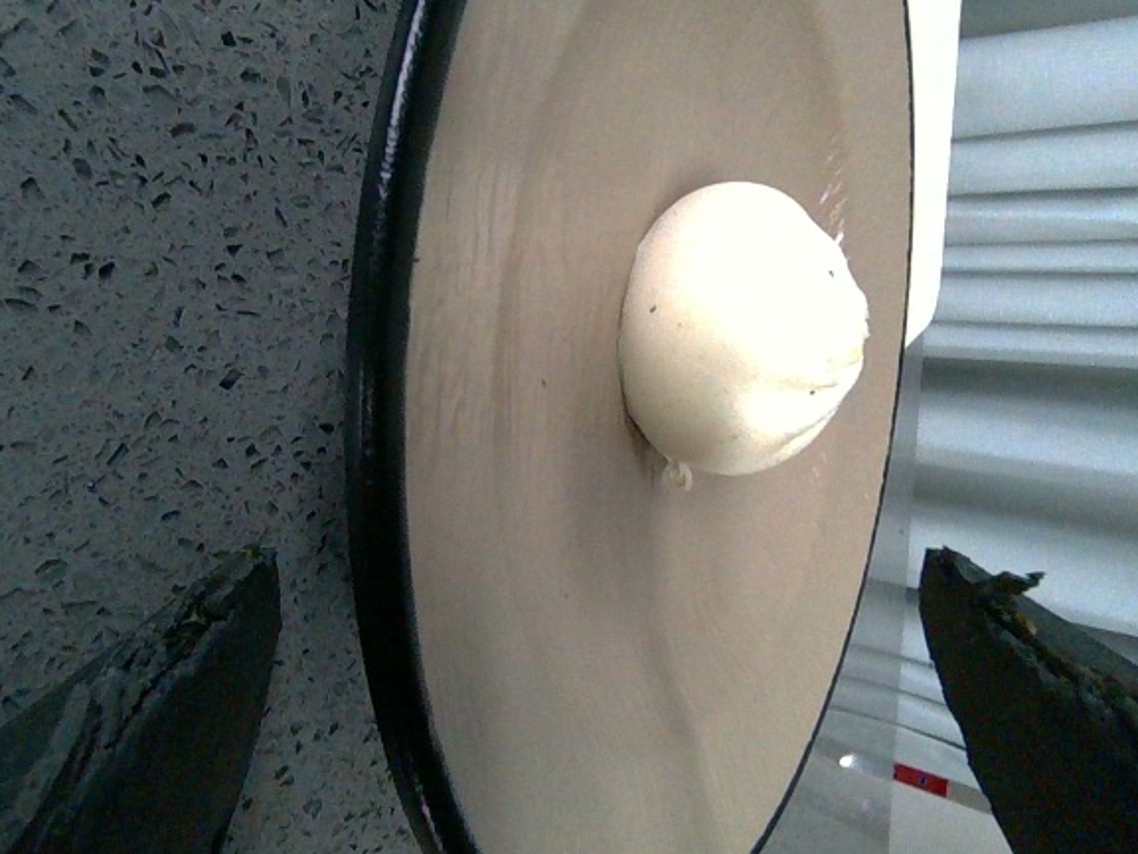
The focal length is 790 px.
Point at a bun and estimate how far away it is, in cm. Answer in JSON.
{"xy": [739, 331], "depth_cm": 13.3}
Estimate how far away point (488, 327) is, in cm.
8.9
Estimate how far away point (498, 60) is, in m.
0.080
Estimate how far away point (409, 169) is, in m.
0.065
